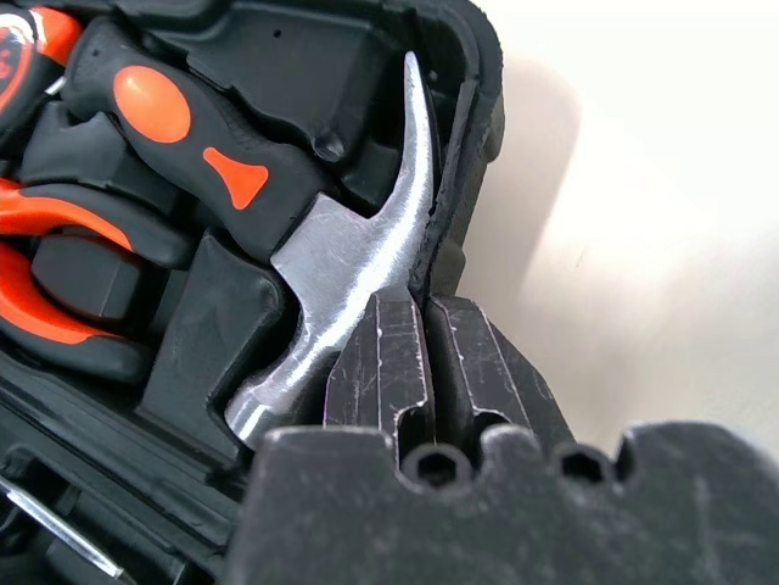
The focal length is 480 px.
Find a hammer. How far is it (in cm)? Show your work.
Pixel: (354, 274)
Edges: (232, 432), (431, 133)
Apparent span = √((431 − 232)² + (432 − 133)²) = 359 px
Physical span ≈ 7.9 cm
Depth = focal length × physical span / apparent span = 480 × 7.9 / 359 = 10.6 cm
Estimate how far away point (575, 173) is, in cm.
12.9
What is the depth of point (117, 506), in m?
0.11
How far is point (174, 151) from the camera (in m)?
0.14
